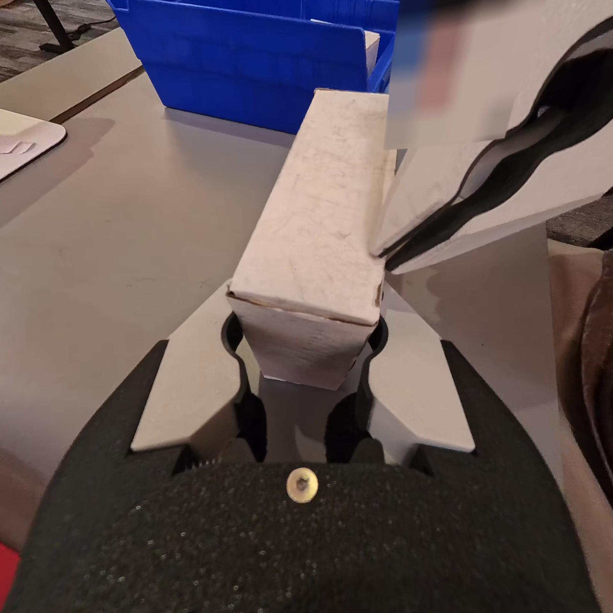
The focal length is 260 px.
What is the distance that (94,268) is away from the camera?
0.221 m

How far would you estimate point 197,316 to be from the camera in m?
0.102

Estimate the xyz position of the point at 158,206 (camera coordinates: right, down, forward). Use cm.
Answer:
(-14.9, -10.1, 25.9)

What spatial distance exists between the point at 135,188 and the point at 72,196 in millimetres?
63

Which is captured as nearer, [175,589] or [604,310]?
[175,589]

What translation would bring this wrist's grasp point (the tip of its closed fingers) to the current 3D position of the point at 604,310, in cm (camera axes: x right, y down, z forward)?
(27.3, 1.8, 8.3)

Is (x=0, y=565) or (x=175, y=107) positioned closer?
(x=0, y=565)

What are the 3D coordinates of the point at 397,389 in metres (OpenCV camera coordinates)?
(0.026, 0.024, 0.073)

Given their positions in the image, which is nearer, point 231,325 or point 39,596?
point 39,596

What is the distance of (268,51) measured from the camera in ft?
0.823

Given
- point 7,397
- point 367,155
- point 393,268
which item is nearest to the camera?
point 393,268

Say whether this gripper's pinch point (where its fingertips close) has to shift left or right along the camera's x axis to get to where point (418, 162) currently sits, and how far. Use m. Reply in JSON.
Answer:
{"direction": "right", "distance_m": 0.032}

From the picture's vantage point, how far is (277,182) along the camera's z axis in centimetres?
10.8

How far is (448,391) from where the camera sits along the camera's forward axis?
0.073 metres

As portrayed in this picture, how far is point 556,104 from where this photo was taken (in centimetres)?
8.9

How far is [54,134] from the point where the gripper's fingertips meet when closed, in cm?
40.2

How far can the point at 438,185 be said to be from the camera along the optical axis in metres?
0.073

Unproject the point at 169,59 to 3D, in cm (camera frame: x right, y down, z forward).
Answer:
(-15.8, -28.3, 29.6)

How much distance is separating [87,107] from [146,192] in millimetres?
231

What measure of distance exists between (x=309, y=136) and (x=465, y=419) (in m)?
0.130

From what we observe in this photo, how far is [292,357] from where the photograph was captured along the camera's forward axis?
0.126m

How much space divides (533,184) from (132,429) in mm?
127

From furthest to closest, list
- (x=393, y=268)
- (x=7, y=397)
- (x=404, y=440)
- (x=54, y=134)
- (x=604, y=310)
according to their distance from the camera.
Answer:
(x=54, y=134), (x=604, y=310), (x=7, y=397), (x=393, y=268), (x=404, y=440)

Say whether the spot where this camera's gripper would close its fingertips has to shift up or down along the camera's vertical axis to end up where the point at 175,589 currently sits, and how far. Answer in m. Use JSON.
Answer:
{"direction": "down", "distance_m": 0.056}

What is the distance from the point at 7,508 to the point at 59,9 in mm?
4378

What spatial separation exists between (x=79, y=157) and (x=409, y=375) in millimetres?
416

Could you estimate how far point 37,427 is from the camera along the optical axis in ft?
0.529
